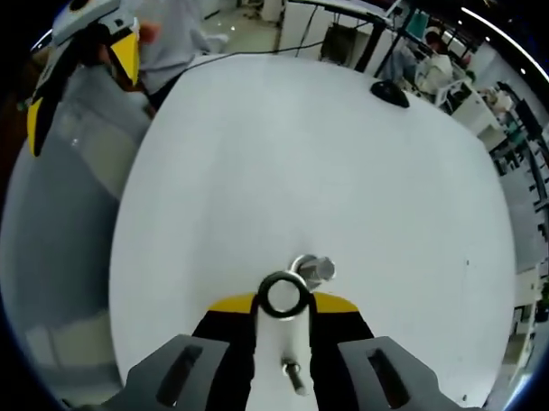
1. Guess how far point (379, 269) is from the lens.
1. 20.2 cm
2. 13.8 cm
1.
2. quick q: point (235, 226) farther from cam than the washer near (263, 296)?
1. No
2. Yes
2.
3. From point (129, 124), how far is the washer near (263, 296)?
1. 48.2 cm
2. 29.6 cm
2.
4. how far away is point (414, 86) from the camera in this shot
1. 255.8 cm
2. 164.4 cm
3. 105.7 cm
3.
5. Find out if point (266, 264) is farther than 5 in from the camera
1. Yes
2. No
1.
